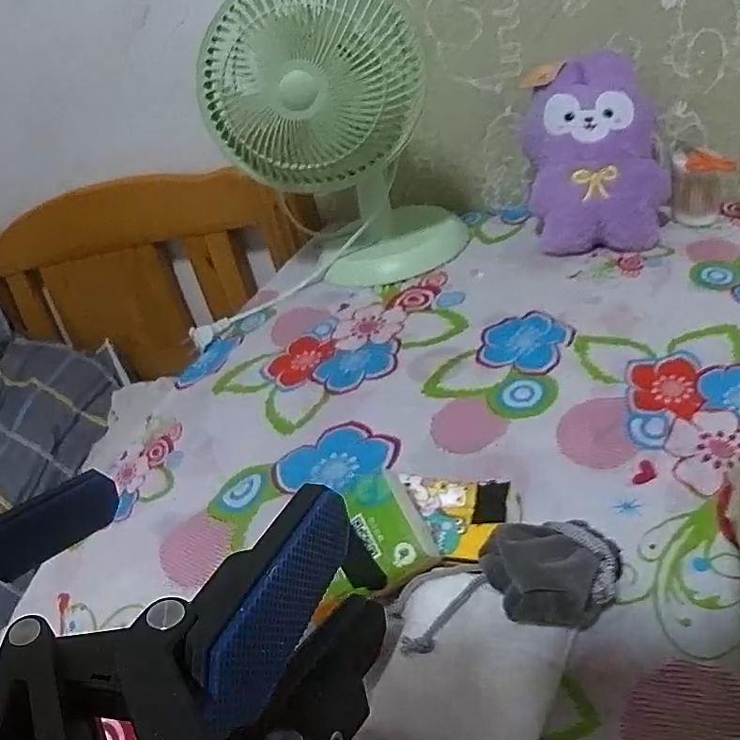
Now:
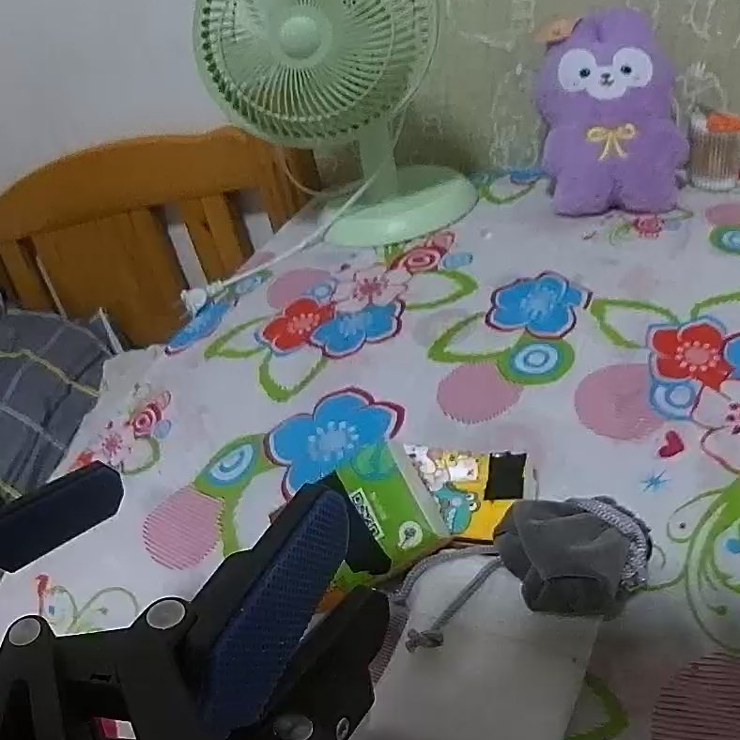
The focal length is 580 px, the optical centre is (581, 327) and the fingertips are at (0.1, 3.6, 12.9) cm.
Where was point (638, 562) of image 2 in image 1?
[606, 578]
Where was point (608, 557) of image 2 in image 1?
[578, 573]
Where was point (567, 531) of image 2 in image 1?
[541, 550]
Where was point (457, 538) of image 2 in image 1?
[447, 558]
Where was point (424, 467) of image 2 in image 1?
[418, 494]
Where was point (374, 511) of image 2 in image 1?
[372, 534]
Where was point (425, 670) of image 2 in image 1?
[418, 673]
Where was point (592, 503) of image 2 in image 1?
[565, 526]
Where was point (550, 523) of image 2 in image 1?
[526, 543]
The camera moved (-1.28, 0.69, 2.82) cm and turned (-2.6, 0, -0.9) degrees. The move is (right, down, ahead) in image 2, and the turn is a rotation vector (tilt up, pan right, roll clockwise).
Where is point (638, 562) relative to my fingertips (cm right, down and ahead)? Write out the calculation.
In image 1: (606, 578)
Lens distortion: noticeable, but triangulation still works here
With the camera's turn undone = (606, 578) rotated by (2.6, 0, 0.9) degrees = (602, 548)
Shift in x = 602 − 638 = -36 px
Pixels from centre = 602 − 581 = 21 px
Depth = (focal length × move right − pixels from centre × move ahead) ÷ shift = (580 × (-1.28) − 21 × 2.82) ÷ (-36) = (-742.4 − 59.22) ÷ (-36) = -801.62 ÷ (-36) = 22.3 cm
Right of the camera ≈ 2.3 cm
Down from the camera ≈ 9.6 cm
Offset = (right, down, depth) − fingertips = (2.3, 9.6, 22.3) − (0.1, 3.6, 12.9) = (2.2, 6.0, 9.4) cm
Between the fingers? no
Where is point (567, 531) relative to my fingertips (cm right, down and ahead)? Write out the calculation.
In image 1: (541, 550)
Lens distortion: small
With the camera's turn undone = (541, 550) rotated by (2.6, 0, 0.9) degrees = (538, 520)
Shift in x = 538 − 567 = -29 px
Pixels from centre = 538 − 581 = -43 px
Depth = (focal length × move right − pixels from centre × move ahead) ÷ shift = (580 × (-1.28) − (-43) × 2.82) ÷ (-29) = (-742.4 − (-121.26)) ÷ (-29) = -621.14 ÷ (-29) = 21.4 cm
Right of the camera ≈ -0.5 cm
Down from the camera ≈ 7.9 cm
Offset = (right, down, depth) − fingertips = (-0.5, 7.9, 21.4) − (0.1, 3.6, 12.9) = (-0.6, 4.3, 8.5) cm
Between the fingers? no
